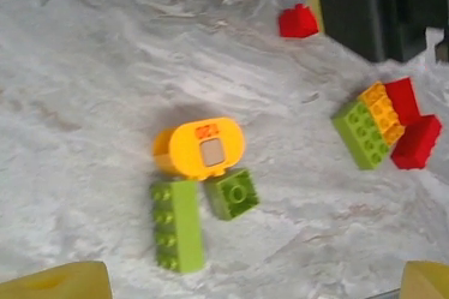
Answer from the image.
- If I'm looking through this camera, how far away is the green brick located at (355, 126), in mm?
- 459 mm
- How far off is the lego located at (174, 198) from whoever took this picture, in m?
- 0.327 m
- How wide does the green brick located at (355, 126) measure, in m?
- 0.038 m
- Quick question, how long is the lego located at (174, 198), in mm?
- 62 mm
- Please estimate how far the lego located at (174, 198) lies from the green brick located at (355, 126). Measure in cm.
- 20.9 cm
